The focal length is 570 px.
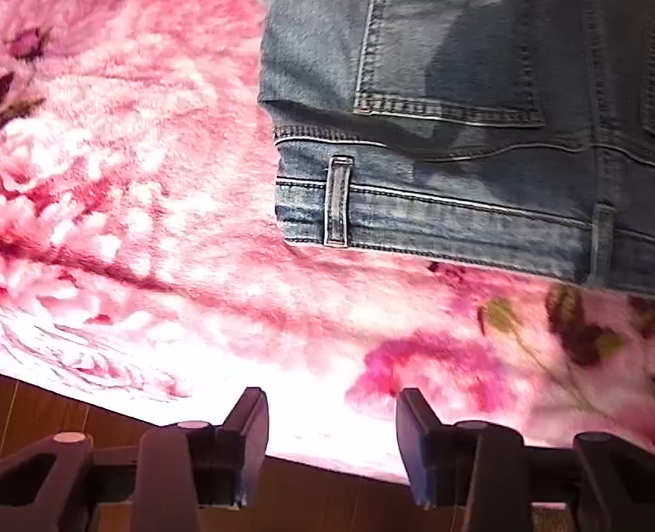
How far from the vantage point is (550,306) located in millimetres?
312

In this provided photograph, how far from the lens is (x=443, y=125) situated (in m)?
0.317

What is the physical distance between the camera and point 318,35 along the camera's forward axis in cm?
33.5

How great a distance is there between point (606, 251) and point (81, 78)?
373mm

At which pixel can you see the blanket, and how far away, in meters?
[78,6], 0.414 meters

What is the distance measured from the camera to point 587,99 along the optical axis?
0.317 m

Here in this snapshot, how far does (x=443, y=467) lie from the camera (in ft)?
0.330

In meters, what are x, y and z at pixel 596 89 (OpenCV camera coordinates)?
(0.169, -0.111, 0.319)

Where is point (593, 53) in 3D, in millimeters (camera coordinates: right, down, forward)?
(176, -141, 331)

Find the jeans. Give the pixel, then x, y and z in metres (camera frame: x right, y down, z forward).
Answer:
(503, 82), at (0.108, -0.113, 0.326)

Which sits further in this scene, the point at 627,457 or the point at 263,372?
the point at 263,372

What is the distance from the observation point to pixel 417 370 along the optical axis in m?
0.305

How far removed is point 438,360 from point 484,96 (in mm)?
158

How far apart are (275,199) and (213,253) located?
0.048m

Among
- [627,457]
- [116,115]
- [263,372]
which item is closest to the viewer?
[627,457]

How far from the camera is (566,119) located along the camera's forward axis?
31.1cm

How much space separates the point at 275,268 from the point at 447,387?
11.8 cm

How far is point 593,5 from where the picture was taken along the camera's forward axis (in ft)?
1.139
